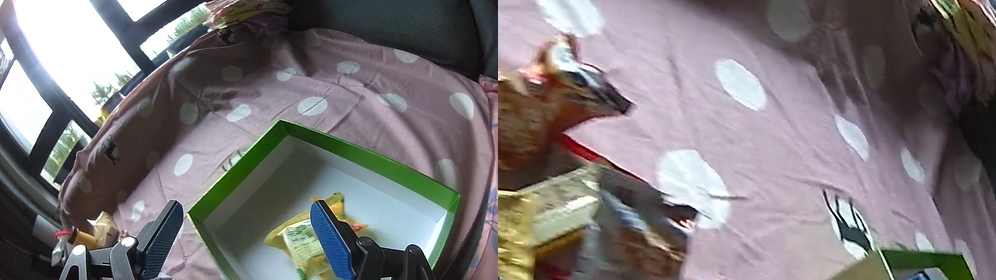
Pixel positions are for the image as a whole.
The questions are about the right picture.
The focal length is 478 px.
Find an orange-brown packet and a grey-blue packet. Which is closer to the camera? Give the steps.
Orange-brown packet: pixel (537, 112), depth ≈ 26.4 cm
Grey-blue packet: pixel (629, 260), depth ≈ 23.3 cm
Compare the depths: 23.3 < 26.4
Closer to the camera: grey-blue packet
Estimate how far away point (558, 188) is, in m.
0.26
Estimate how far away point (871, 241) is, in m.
0.48
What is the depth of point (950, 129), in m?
0.83
